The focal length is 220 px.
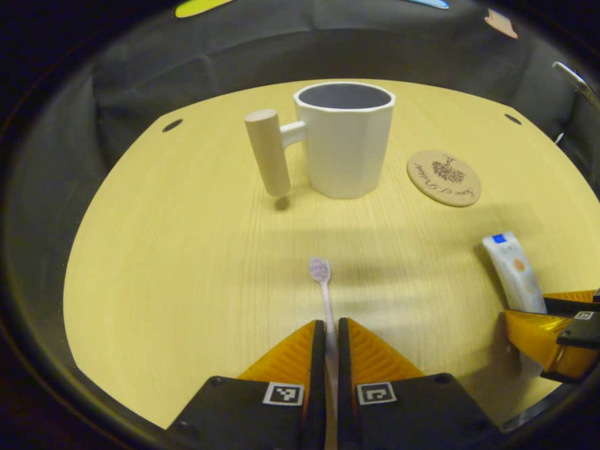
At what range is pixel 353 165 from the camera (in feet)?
0.560

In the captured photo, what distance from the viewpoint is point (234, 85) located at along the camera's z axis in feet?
1.635

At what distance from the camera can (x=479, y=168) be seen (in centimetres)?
20.9

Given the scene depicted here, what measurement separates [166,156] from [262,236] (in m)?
0.303

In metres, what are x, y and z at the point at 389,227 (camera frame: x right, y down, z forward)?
(0.079, 0.002, 0.183)

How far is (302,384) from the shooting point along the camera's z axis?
0.207ft

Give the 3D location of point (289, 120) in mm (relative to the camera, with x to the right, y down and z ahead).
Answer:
(-21, -195, 321)

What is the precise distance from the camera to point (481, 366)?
0.092 metres

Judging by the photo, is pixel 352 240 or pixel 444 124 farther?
pixel 444 124

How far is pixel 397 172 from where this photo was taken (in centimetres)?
21.9

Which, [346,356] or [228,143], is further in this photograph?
[228,143]

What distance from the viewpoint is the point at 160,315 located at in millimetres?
165

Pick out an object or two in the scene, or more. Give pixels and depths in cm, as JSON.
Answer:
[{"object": "coaster", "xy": [444, 178], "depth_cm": 20.1}, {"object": "cup", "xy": [346, 141], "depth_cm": 15.0}, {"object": "desktop", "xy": [175, 270], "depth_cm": 19.1}, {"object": "toothbrush", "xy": [323, 291], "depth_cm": 15.7}]

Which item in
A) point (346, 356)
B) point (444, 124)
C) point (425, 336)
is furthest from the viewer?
point (444, 124)

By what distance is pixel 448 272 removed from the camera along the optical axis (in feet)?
0.488

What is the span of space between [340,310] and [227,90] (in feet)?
2.300

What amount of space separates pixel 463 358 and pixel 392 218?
0.521ft

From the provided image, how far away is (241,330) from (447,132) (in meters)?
0.402
